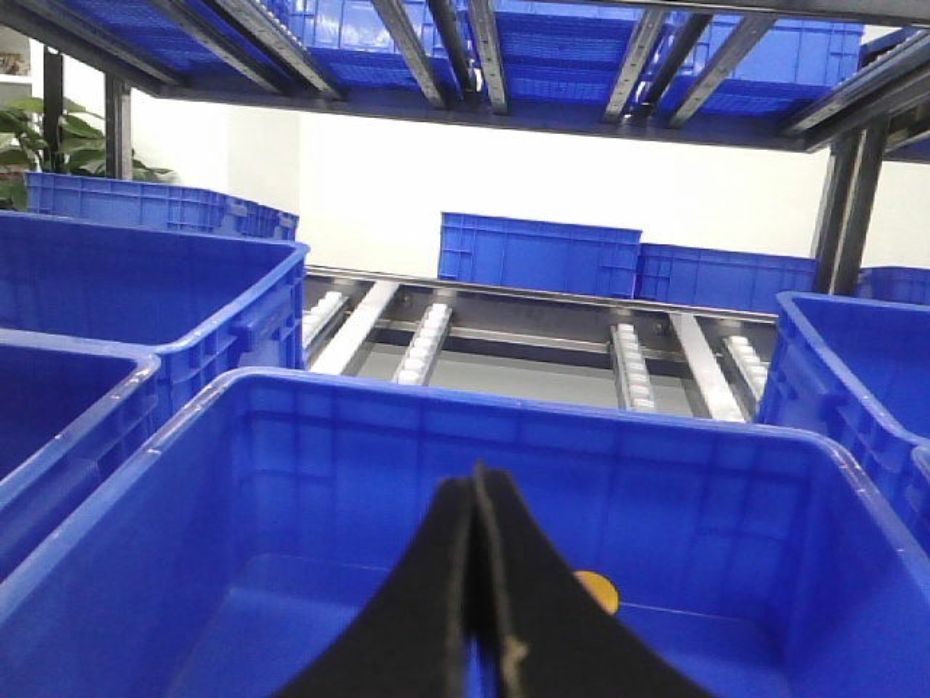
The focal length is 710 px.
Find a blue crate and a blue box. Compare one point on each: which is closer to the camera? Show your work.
Blue crate: pixel (515, 253), depth ~ 146.4 cm
Blue box: pixel (140, 269), depth ~ 83.4 cm
Depths: 83.4 < 146.4
Closer to the camera: blue box
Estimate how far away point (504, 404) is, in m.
0.493
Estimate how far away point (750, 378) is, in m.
0.969
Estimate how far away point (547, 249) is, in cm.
145.6
